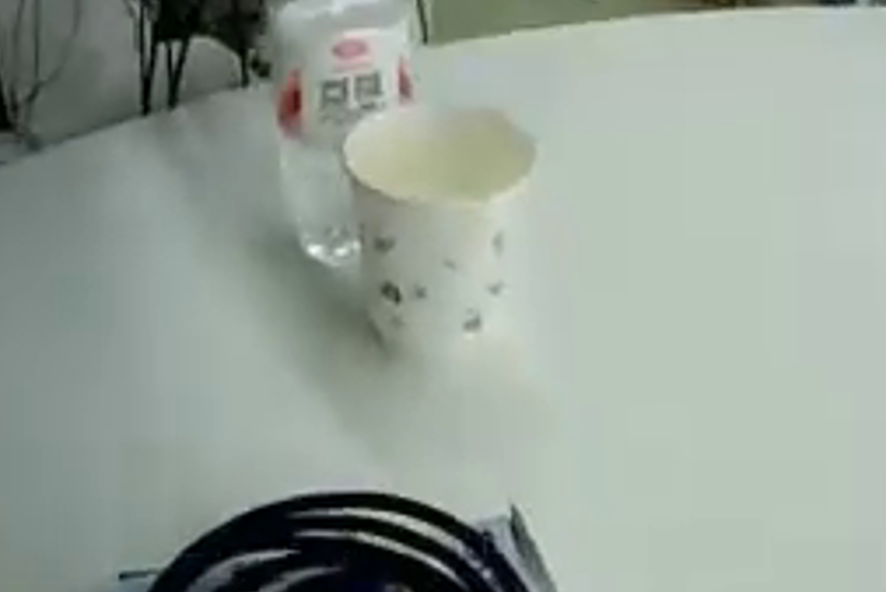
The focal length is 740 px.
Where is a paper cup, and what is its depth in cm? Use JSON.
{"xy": [435, 176], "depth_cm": 25.0}
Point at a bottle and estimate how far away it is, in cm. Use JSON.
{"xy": [341, 36], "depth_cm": 25.0}
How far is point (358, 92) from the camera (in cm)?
26.8
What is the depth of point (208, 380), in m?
0.27
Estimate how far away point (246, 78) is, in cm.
84.5
